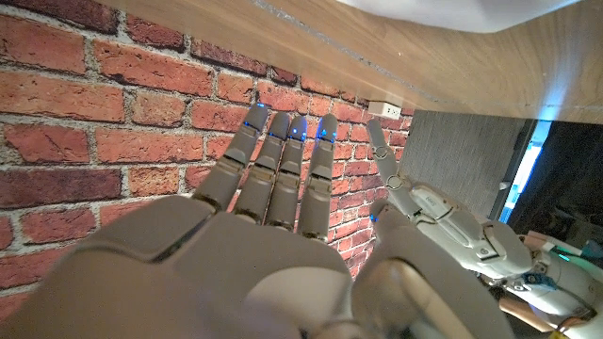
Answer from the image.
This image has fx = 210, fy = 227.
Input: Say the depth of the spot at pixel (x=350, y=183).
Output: Estimated at 0.926m.
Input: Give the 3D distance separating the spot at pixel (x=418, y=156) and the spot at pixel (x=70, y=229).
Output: Around 2.226m, point to point.
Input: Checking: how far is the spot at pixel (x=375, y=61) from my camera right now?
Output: 0.378m.
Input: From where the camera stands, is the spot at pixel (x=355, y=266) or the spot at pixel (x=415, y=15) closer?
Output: The spot at pixel (x=415, y=15) is closer to the camera.
